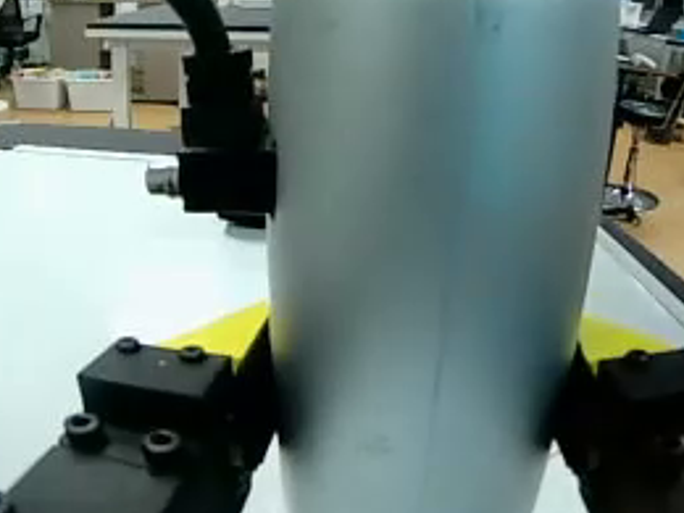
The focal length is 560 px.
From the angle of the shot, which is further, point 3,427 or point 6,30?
point 6,30

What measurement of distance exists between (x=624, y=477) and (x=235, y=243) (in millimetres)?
347

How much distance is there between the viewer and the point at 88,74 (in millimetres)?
3416

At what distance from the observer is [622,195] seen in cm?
237.8

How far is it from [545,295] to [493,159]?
0.024m

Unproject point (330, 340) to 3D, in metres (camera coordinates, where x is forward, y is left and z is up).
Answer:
(0.084, 0.002, -0.013)

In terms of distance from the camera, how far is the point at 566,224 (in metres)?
0.075

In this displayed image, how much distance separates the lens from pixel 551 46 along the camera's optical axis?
6.3 cm

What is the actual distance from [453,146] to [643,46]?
4631 mm

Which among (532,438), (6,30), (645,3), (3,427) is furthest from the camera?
(645,3)

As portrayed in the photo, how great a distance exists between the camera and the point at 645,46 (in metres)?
3.680

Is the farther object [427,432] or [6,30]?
[6,30]

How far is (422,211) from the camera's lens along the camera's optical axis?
0.071 metres

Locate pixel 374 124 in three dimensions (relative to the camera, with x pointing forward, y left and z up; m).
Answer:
(0.069, -0.004, 0.017)

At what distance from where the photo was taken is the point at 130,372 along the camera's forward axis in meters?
0.083

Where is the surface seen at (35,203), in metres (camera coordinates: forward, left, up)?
(0.416, 0.258, 0.028)

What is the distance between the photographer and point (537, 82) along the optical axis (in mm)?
64

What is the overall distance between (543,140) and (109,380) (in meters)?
0.072

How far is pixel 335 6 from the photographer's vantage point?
65mm

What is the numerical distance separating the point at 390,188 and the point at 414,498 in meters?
0.055

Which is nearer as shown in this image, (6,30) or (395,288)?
(395,288)

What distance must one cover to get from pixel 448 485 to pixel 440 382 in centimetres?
2.2

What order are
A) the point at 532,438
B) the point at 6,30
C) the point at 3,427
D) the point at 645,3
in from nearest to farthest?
the point at 532,438 → the point at 3,427 → the point at 6,30 → the point at 645,3
